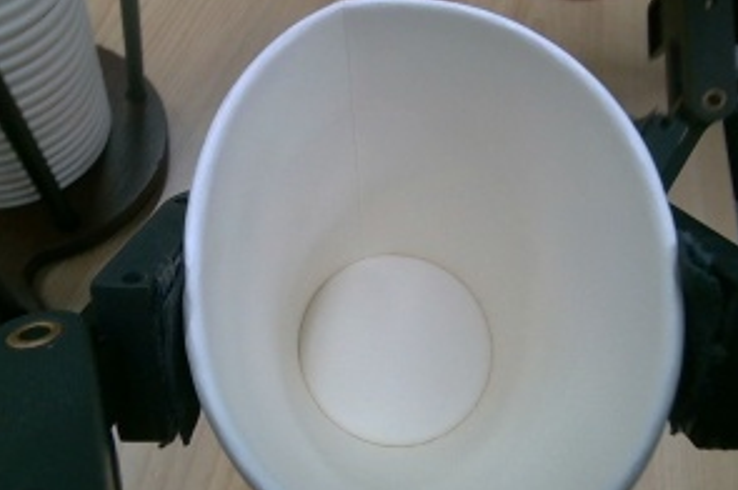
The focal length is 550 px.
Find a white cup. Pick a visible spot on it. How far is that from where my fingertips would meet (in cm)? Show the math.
Where the fingertips would meet: at (401, 248), depth ≈ 11.4 cm
White cup: at (434, 321), depth ≈ 12.3 cm
Forward = object depth - fingertip depth = 12.3 - 11.4 = 0.9 cm
Right of the fingertips ≈ 0.8 cm
Down from the fingertips ≈ 1.7 cm
Distance = √(forward² + right² + down²) = √(0.9² + 0.8² + 1.7²) = 2.1 cm
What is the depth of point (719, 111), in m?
0.130
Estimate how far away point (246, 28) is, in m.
0.278
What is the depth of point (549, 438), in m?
0.078
